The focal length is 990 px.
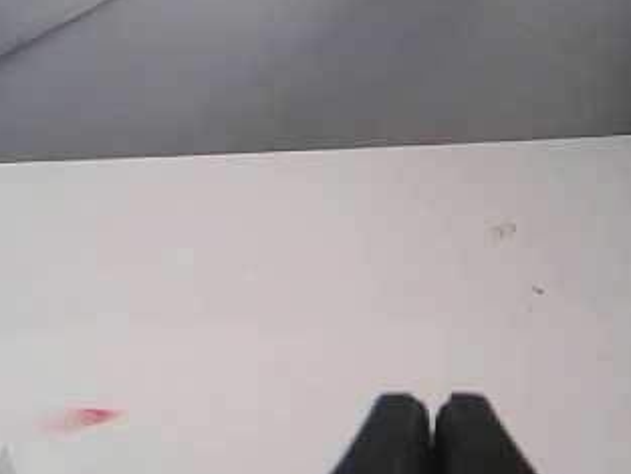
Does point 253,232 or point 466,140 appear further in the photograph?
point 466,140

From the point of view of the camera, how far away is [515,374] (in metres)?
0.414

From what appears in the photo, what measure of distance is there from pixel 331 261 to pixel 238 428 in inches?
5.25

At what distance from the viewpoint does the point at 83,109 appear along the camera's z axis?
0.790 meters

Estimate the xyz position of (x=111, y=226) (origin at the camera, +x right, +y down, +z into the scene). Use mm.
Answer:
(-113, -6, 573)

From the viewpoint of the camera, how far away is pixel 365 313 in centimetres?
46.7

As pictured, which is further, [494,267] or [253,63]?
[253,63]

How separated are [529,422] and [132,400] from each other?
0.166 m

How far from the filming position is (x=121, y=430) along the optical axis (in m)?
0.411

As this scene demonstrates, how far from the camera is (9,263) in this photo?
54.7 cm

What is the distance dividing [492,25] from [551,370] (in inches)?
15.49

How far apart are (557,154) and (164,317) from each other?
0.869 feet

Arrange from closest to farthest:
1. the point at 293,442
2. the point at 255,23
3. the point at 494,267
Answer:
the point at 293,442 < the point at 494,267 < the point at 255,23

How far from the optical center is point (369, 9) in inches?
29.18

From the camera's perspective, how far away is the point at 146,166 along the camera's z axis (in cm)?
64.6

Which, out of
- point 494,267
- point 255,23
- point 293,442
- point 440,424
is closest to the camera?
point 440,424

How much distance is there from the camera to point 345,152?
63.4cm

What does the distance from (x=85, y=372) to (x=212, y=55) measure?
37.1 cm

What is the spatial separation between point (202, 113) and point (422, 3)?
191mm

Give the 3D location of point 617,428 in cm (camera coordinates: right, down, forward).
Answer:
(11.7, 7.4, 37.6)

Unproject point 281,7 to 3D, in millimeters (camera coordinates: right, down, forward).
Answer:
(-25, -170, 744)

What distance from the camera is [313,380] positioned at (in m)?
0.426

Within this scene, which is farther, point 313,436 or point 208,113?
point 208,113
